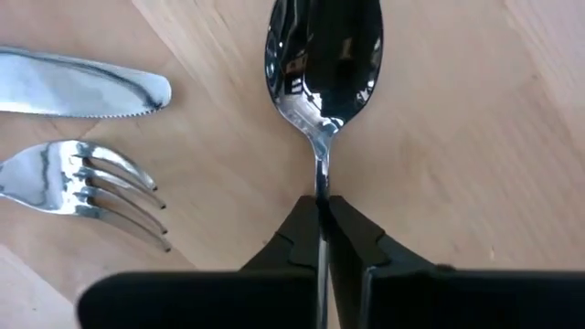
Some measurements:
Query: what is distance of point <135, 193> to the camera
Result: 10.6 cm
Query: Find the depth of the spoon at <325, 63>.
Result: 9.0 cm
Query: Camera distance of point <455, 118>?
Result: 10.5 cm
